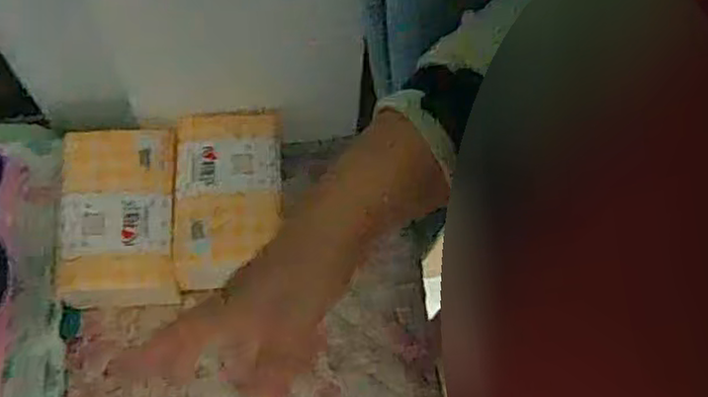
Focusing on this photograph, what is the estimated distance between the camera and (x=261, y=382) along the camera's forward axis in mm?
668

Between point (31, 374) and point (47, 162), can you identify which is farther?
point (47, 162)

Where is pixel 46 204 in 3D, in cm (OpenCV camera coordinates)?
(-29.5, 0.6, 65.3)

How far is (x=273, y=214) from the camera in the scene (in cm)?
63.5

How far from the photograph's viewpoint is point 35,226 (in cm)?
64.2

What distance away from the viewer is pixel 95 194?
0.63 m

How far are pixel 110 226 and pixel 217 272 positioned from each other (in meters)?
0.11

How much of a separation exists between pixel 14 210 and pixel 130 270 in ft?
0.41

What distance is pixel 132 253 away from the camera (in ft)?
2.03

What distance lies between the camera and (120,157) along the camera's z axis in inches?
25.56

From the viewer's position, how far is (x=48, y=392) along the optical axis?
589mm

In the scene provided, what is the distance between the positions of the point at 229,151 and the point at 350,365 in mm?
242

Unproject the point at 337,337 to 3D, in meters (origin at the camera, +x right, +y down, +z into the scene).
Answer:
(-0.016, 0.138, 0.676)

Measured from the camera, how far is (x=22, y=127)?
694 mm

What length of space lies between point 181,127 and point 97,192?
4.02 inches

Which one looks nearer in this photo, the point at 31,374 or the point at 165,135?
the point at 31,374

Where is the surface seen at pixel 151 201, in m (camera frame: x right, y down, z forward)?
(-0.189, 0.003, 0.636)

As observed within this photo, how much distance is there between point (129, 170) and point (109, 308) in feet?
0.46

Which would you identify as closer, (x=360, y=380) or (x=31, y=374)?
(x=31, y=374)

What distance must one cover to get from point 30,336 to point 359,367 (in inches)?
11.85

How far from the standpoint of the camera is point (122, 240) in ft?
2.04
